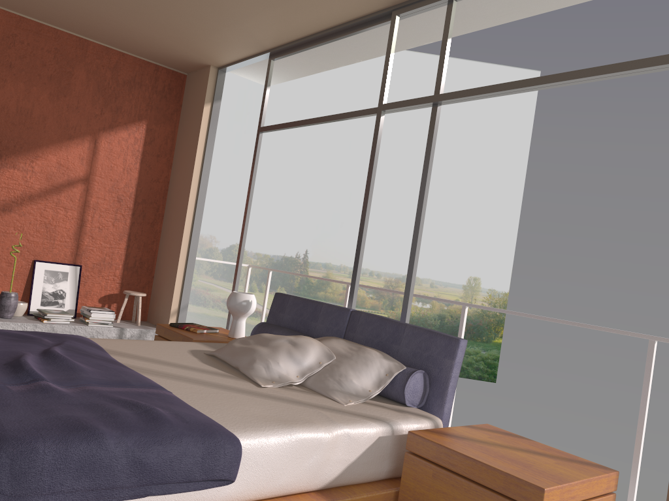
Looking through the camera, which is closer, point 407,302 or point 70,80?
point 407,302

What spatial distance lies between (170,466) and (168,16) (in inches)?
172

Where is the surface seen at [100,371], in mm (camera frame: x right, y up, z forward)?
(-1012, -524, 2503)

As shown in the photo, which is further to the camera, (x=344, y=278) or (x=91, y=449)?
(x=344, y=278)

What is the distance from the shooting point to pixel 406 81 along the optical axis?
2336 cm

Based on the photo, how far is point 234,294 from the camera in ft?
14.0

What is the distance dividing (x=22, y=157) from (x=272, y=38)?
2.74 meters

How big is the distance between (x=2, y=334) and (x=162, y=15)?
10.7 ft

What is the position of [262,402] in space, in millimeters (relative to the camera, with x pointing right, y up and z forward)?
(-310, -658, 2510)

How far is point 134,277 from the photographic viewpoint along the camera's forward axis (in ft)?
21.2

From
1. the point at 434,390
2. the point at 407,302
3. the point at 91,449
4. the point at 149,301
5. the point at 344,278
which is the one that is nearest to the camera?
the point at 91,449

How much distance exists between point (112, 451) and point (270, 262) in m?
21.5

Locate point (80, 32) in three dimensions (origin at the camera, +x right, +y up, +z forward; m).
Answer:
(-2.57, 2.20, 5.86)

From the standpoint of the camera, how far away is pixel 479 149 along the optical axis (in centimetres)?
2330

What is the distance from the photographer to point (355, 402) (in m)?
2.72

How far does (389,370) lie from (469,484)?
832 millimetres

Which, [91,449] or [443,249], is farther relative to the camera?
[443,249]

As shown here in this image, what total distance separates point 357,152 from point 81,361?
2121 cm

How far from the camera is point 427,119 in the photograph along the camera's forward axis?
23322mm

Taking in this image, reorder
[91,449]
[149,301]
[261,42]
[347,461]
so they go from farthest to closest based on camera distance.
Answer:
[149,301] → [261,42] → [347,461] → [91,449]

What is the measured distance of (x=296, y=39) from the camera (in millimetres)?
5161

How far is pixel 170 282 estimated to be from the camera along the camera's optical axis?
20.6 feet

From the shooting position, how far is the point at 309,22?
15.6ft
